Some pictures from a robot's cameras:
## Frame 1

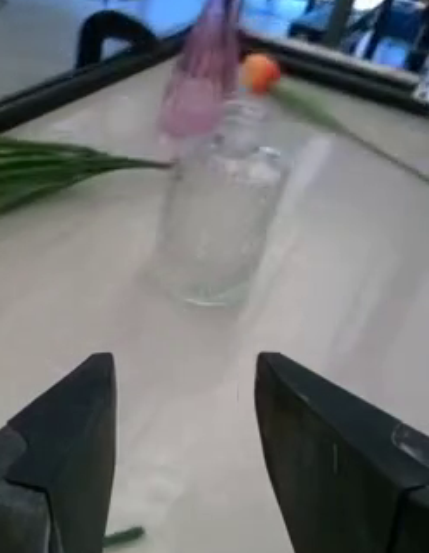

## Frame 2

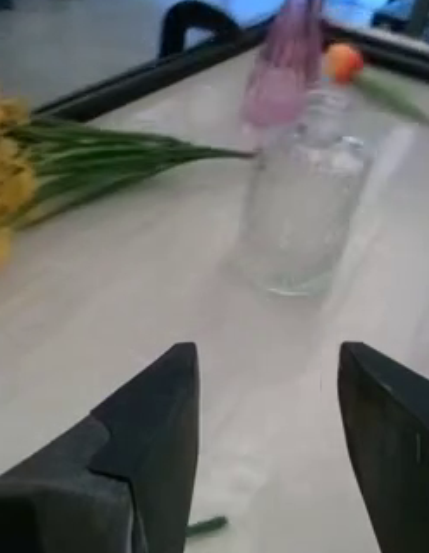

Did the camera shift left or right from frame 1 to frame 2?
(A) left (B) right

A

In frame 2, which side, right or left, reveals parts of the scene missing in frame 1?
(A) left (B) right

A

